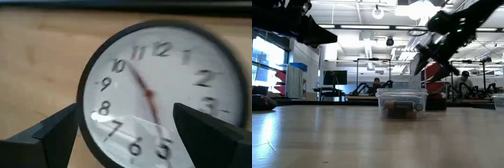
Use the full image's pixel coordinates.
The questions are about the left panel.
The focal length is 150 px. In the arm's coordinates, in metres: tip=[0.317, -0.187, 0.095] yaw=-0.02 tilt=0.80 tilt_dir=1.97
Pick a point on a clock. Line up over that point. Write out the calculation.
Clock: pixel (162, 94)
Where the gripper would land: (152, 123)
Gap right in the image ≈ 0.016 m
Gap up in the image ≈ 0.035 m
Image right, in the arm's axes = (cos(yaw), sin(yaw)) = (cos(-0.02), sin(-0.02)) = (1.000, -0.020)
Image up, in the arm's axes = (-sin(yaw), cos(yaw)) = (0.020, 1.000)
Move = gap right × image right + gap up × image up = 0.016 × (1.000, -0.020) + 0.035 × (0.020, 1.000) = (0.017, 0.035) m
Goal = tip + move = (0.317, -0.187) + (0.017, 0.035) = (0.334, -0.152) m
Length of the move = √(0.017² + 0.035²) = 0.039 m
Lined up to begin with (within 0.02 m)? 0.039 ≥ 0.02, so no
